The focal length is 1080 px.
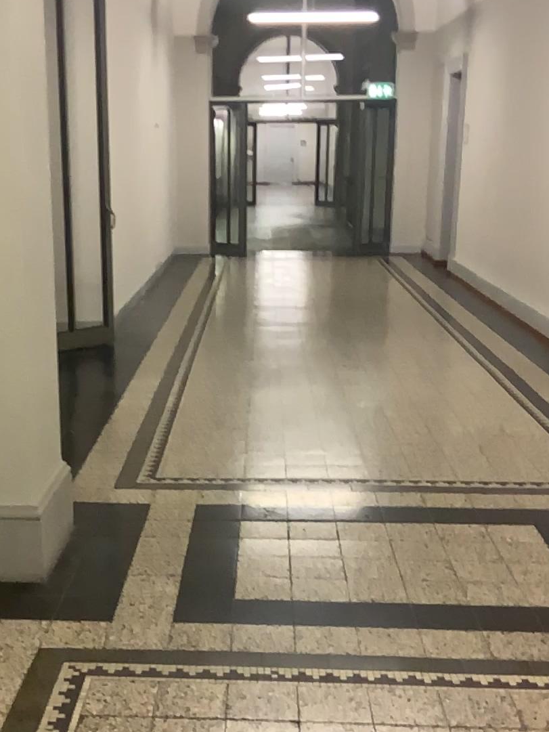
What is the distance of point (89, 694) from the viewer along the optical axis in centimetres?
300

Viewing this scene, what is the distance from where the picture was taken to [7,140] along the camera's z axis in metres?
3.52

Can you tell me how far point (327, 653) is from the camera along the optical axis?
330cm

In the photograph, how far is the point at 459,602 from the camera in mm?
3699

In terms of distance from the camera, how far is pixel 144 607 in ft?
11.8

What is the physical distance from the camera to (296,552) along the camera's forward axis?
4.13 metres

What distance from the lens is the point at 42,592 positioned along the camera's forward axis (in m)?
3.71

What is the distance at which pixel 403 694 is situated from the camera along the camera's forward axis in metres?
3.07
